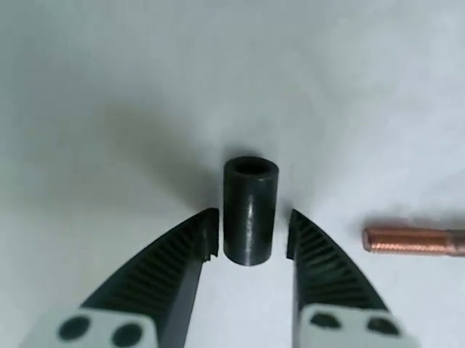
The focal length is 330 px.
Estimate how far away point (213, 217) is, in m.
0.123
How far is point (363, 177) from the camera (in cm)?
11.7
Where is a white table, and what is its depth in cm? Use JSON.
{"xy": [109, 88], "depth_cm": 10.5}
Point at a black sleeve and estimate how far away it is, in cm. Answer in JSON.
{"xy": [251, 204], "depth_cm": 11.0}
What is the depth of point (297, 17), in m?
0.094
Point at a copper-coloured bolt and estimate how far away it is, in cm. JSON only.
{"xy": [410, 240], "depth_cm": 12.1}
